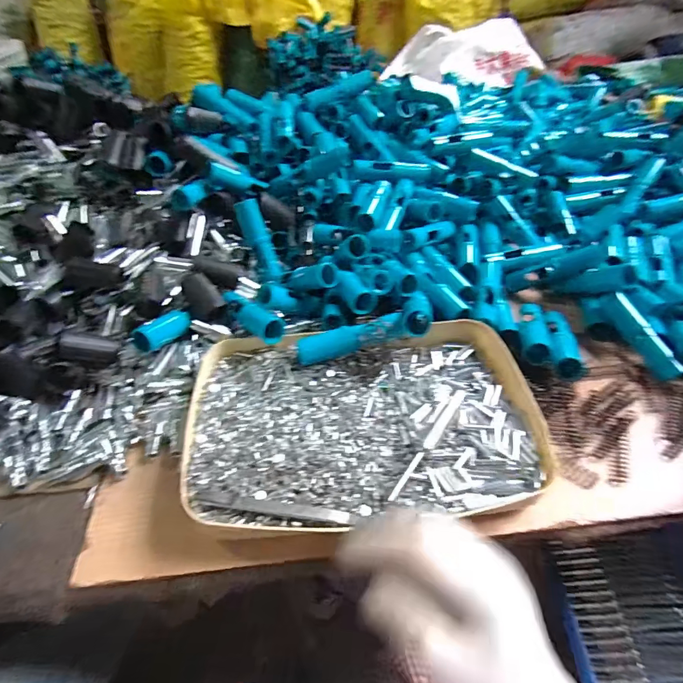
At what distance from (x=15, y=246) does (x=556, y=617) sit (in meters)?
0.854

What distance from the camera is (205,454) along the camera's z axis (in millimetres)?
381

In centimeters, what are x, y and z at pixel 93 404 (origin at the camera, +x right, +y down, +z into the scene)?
(-28.3, 7.2, 48.1)

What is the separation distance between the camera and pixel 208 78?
235.2 cm

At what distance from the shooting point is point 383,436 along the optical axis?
1.328 ft

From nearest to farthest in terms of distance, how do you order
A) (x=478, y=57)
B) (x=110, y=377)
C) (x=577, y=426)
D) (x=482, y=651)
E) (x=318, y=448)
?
(x=482, y=651), (x=318, y=448), (x=577, y=426), (x=110, y=377), (x=478, y=57)

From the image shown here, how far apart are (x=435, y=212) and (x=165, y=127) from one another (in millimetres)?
413

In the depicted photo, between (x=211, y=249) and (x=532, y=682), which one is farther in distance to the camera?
(x=211, y=249)

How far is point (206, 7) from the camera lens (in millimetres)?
2146

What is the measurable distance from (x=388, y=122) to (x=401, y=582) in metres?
0.711

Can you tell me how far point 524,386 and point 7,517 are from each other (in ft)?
1.686

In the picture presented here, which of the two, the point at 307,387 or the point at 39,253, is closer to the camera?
the point at 307,387

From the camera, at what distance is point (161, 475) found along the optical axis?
0.416 m

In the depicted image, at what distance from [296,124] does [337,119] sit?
71 millimetres

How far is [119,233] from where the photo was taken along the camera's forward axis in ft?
1.955

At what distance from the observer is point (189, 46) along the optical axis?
2.282m

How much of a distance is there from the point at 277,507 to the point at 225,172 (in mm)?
471

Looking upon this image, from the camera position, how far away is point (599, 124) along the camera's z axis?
0.829m

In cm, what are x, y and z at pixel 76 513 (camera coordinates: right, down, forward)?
(-25.9, 16.8, 41.0)

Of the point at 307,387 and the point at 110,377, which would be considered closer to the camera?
the point at 307,387

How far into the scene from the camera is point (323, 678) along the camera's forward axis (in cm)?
73.6

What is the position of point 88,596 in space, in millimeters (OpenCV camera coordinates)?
(-209, 210, 347)

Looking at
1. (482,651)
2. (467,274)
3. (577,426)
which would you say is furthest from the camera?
(467,274)
